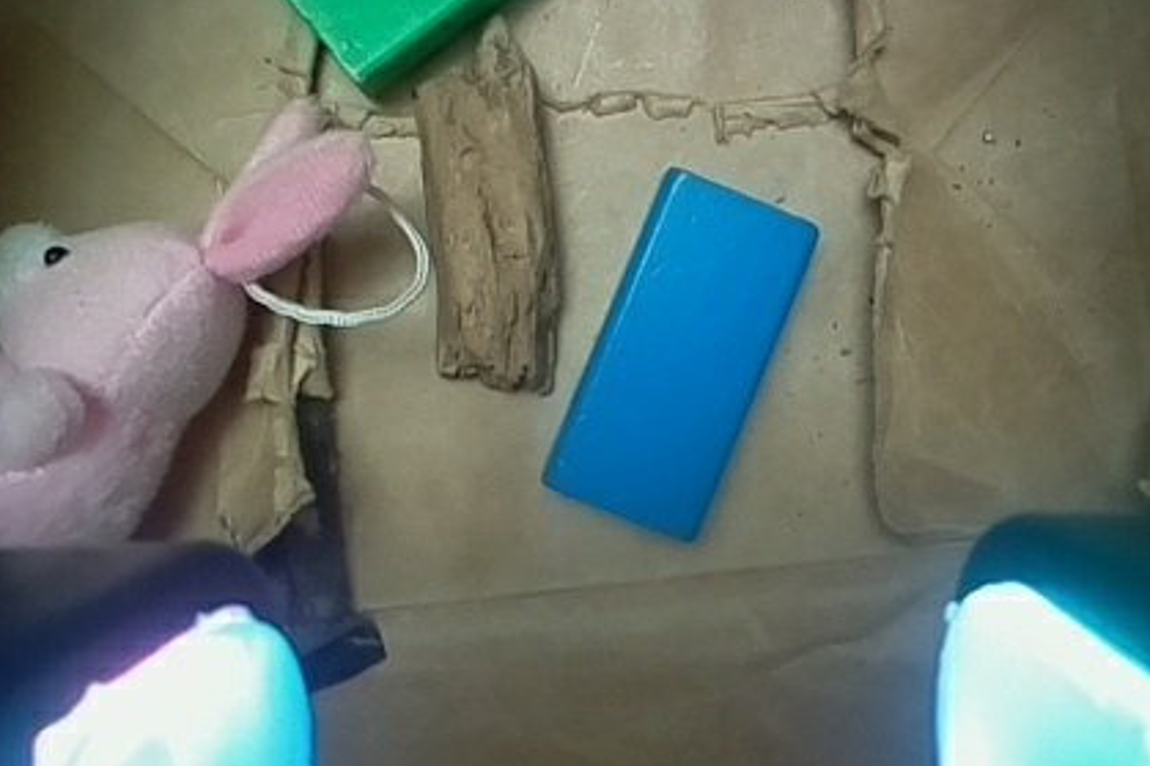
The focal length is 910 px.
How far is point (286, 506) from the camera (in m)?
0.145
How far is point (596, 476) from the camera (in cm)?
15.9
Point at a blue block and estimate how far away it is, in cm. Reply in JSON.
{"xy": [720, 259], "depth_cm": 15.9}
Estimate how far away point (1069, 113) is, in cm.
17.1
